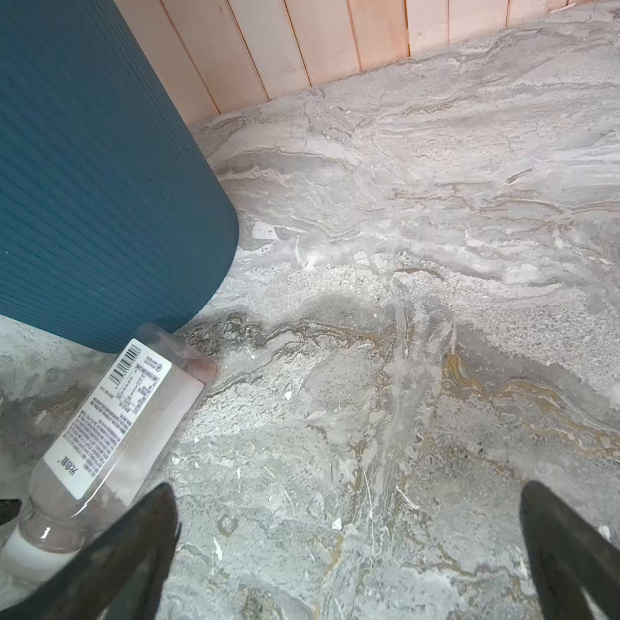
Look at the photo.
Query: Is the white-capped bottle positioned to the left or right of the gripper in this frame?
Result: I'd say left.
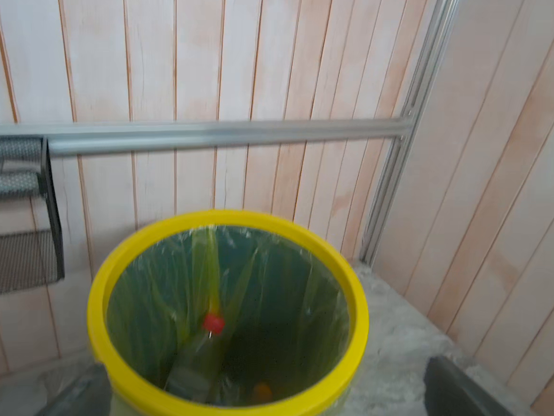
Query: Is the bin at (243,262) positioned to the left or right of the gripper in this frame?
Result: I'd say left.
